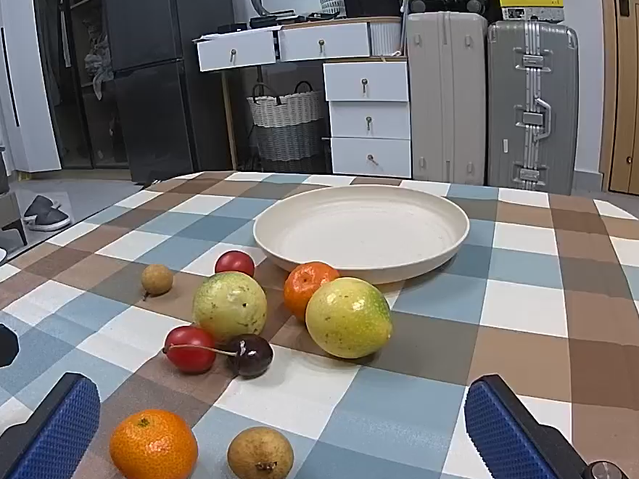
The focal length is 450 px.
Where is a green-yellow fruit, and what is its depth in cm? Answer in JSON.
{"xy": [347, 315], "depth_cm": 24.5}
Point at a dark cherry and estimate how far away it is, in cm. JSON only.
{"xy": [251, 354], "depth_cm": 25.3}
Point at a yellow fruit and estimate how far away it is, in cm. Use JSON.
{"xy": [259, 452], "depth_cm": 18.1}
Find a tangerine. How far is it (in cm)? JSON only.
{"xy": [150, 445], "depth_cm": 17.8}
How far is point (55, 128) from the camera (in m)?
2.743
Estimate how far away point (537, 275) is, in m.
0.327
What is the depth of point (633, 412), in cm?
18.1
